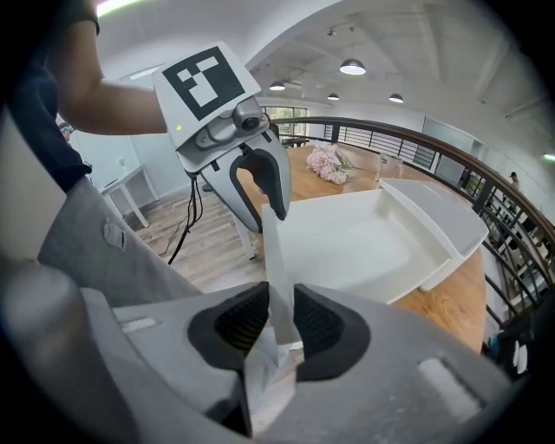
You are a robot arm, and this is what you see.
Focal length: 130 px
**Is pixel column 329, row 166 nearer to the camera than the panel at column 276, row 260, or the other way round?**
the panel at column 276, row 260

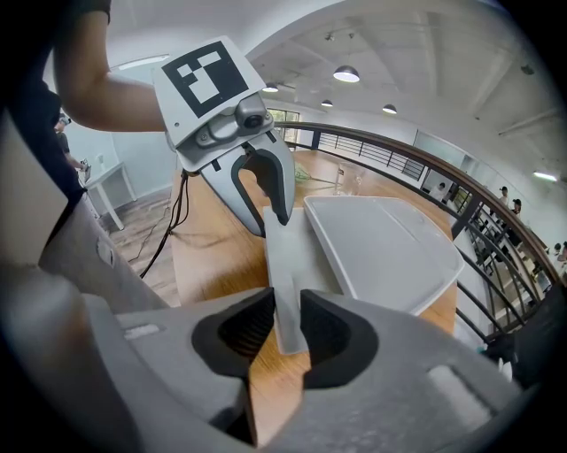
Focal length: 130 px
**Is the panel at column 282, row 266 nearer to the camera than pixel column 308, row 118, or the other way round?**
the panel at column 282, row 266

